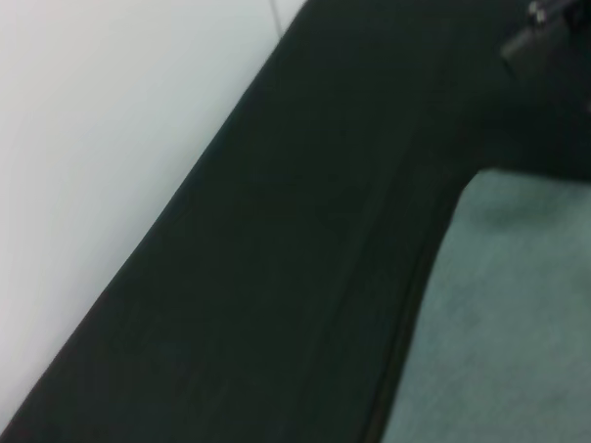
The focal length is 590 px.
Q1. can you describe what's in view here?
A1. it's a blurry, tilted close-up with a big dark surface running diagonally across the middle. there's a plain white area on the left and a pale greyish-green piece with a rounded corner at the lower right. a dark object with a small shiny bit pokes in at the top right.

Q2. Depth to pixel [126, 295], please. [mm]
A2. The estimated depth of pixel [126, 295] from the camera is 367 millimeters.

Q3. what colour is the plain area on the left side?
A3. white, slightly greyish

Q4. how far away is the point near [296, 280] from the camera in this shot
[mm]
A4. The point near [296, 280] appears at a camera distance of 350 millimeters.

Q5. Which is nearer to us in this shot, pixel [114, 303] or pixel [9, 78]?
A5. Comparing pixel [114, 303] and pixel [9, 78], the smaller distance from the camera belongs to pixel [9, 78].

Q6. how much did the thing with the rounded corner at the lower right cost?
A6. can't tell from the photo

